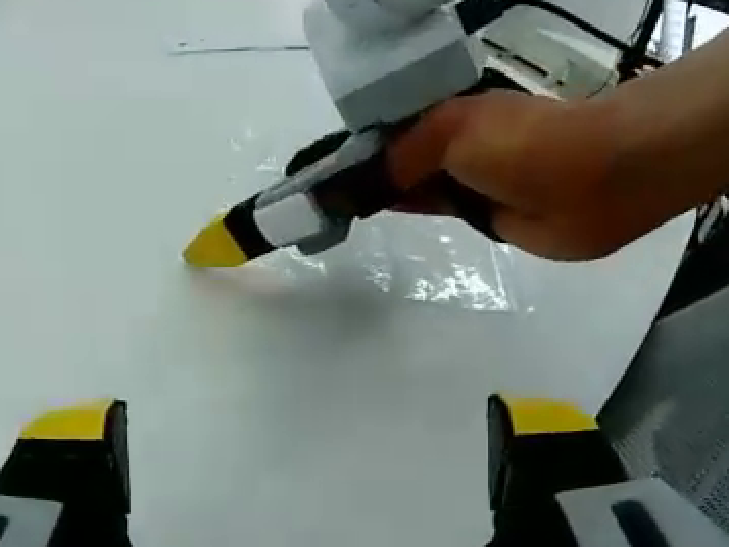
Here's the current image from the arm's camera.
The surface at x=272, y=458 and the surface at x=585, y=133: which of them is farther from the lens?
The surface at x=272, y=458.

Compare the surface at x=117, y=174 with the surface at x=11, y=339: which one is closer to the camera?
The surface at x=11, y=339.

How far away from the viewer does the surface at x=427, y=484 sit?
7.7 inches.

